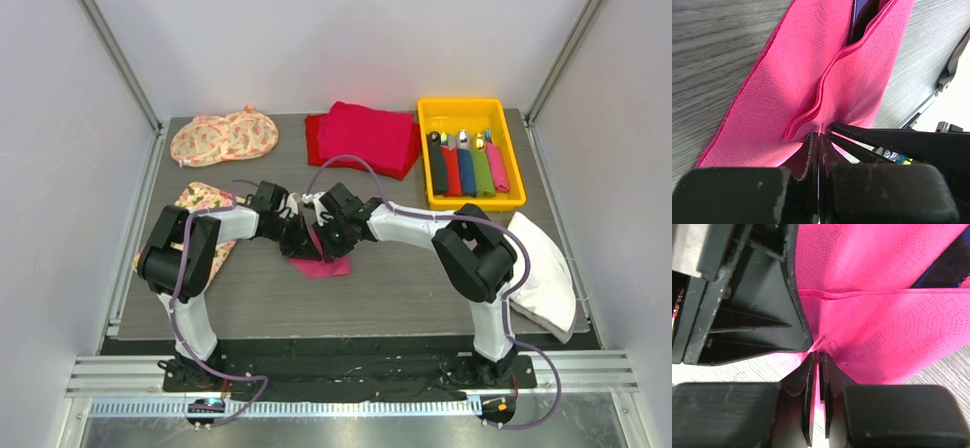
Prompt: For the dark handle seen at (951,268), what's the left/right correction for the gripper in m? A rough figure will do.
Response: right 0.08

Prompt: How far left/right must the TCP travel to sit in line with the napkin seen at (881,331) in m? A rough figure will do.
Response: right 0.04

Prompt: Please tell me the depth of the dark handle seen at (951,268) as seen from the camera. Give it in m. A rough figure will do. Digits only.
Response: 0.10

